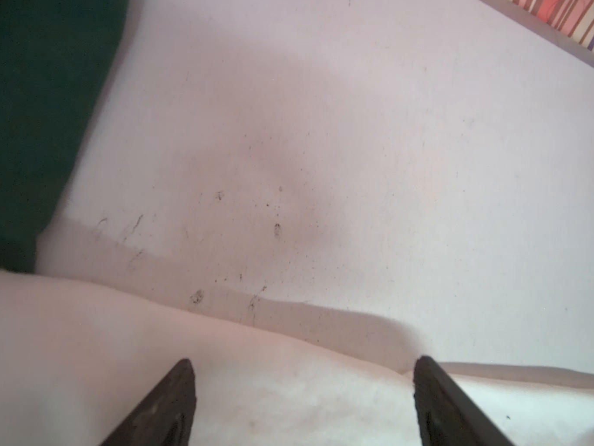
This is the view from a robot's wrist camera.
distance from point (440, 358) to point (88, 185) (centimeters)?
Approximately 18.1 cm.
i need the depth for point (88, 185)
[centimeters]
Approximately 11.4 cm.
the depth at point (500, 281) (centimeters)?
Approximately 17.2 cm.
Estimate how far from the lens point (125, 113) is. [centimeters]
Approximately 11.9 cm.
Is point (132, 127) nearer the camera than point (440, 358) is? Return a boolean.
True
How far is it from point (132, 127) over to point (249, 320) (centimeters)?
Approximately 9.0 cm.
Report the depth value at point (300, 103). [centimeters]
Approximately 14.1 cm.
